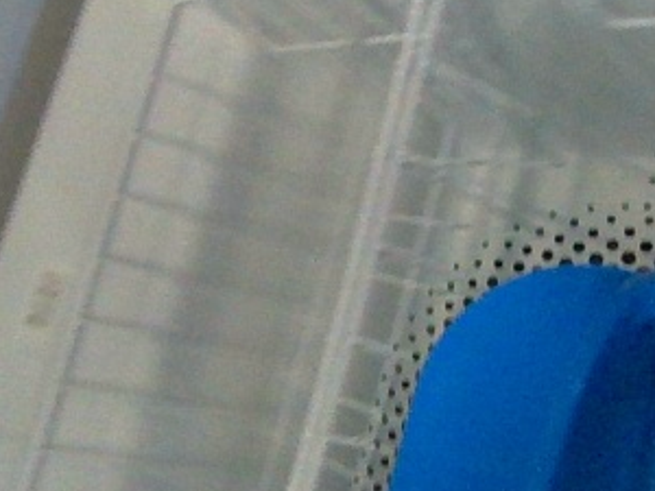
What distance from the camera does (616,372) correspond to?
0.312ft

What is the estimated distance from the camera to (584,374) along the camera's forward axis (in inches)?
3.65

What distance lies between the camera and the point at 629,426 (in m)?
0.096

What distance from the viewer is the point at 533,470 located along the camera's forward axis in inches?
3.58

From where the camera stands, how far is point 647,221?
11.7 cm

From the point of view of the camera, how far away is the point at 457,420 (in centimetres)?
9.9

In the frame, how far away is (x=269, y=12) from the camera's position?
49.8 cm
